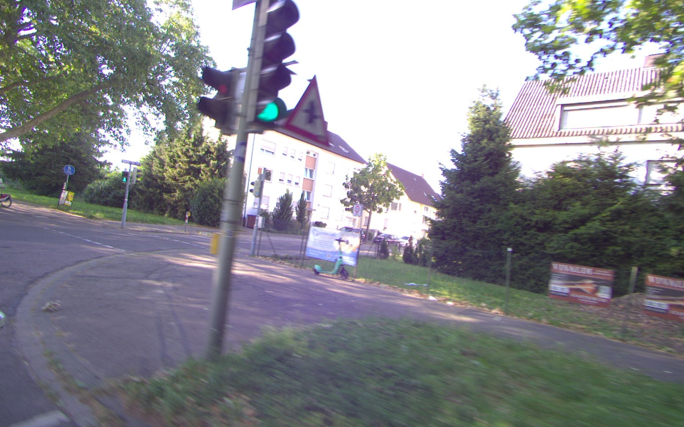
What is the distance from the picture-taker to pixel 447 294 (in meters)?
10.7

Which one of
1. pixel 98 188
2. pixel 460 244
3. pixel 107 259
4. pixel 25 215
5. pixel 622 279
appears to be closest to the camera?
pixel 107 259

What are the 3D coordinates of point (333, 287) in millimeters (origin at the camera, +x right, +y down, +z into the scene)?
(-221, 1916, 9524)

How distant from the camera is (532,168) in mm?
18885

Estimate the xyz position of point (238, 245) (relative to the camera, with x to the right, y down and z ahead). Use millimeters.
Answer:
(-967, 288, 3344)

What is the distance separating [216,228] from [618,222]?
81.1 feet

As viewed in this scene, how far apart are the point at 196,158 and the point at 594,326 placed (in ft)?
101

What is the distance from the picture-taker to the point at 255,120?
3.10m

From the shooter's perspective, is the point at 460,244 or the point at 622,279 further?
the point at 460,244

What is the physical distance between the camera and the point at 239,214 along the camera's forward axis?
3.33 metres

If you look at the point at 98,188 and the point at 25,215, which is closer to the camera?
the point at 25,215

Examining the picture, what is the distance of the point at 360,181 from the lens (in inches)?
1440

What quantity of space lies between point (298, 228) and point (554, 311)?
2875 cm

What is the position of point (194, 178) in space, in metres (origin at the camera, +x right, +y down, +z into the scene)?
(-13.12, -3.01, 32.02)

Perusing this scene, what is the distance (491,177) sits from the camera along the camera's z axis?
54.6 ft

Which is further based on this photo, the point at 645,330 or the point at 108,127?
the point at 108,127

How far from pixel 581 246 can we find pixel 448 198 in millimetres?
5593

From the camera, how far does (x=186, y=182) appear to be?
33277 mm

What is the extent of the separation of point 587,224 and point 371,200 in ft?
94.6

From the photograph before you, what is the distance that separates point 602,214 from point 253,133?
14.8 m

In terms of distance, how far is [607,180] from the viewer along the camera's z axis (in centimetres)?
1404

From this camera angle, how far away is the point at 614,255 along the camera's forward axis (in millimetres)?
12989

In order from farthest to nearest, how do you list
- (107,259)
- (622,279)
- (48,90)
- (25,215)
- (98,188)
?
(98,188) → (48,90) → (25,215) → (622,279) → (107,259)
